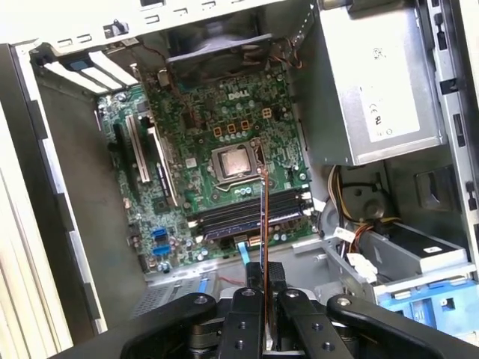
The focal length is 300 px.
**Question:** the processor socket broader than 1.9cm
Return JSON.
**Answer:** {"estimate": true}

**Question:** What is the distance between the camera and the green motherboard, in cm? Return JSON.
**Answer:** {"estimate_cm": 38.3}

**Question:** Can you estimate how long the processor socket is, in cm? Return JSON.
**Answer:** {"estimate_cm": 6.6}

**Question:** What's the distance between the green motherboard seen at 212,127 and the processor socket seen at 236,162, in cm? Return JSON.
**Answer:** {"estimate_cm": 5.6}

